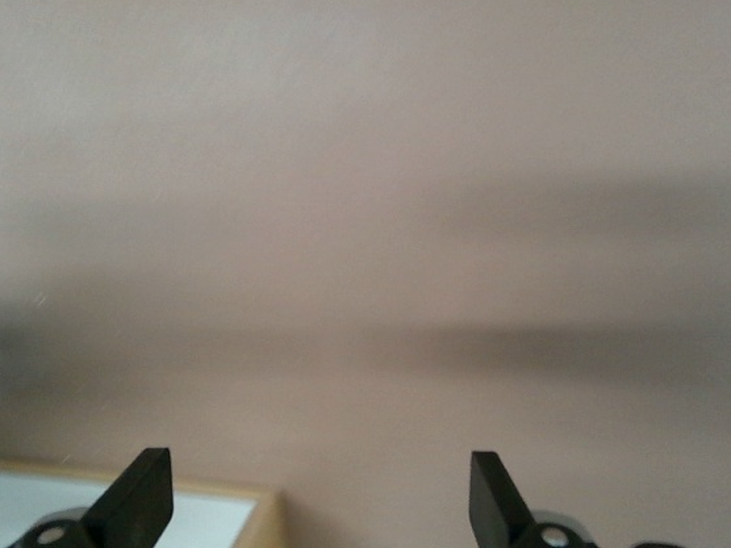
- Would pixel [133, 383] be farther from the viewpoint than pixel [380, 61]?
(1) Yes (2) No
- (1)
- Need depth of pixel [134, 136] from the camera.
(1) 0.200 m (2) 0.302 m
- (2)
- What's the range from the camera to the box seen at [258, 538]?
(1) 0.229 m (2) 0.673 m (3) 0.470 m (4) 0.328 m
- (4)
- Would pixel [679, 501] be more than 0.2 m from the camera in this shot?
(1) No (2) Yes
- (2)
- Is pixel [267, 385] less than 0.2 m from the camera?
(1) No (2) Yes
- (1)
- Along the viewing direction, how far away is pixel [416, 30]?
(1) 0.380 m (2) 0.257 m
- (2)
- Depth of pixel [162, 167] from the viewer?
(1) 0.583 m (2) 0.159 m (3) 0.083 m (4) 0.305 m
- (4)
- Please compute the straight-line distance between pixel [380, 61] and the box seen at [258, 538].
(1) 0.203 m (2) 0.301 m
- (2)
